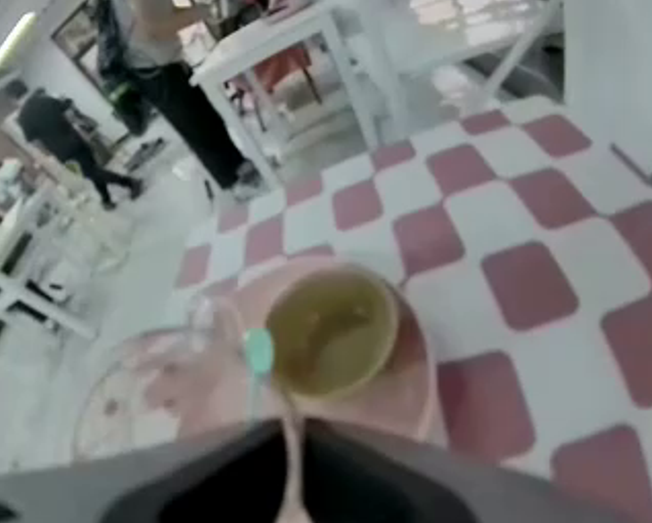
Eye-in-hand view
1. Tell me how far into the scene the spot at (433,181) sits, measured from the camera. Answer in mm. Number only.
361
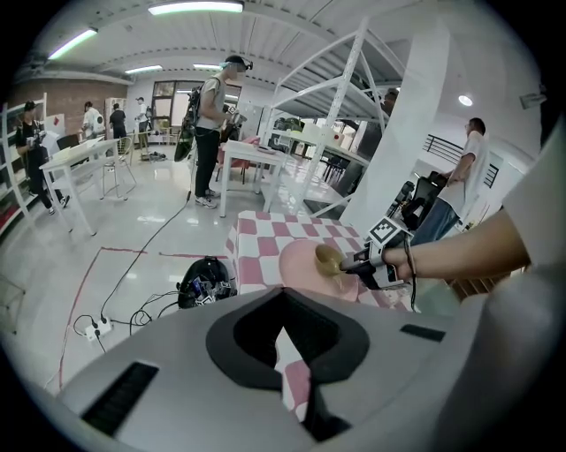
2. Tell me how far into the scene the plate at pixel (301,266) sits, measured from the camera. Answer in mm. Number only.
389
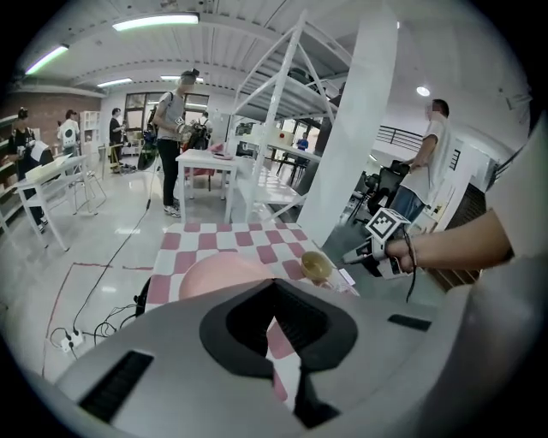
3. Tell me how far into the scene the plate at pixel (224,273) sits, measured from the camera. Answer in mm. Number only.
343
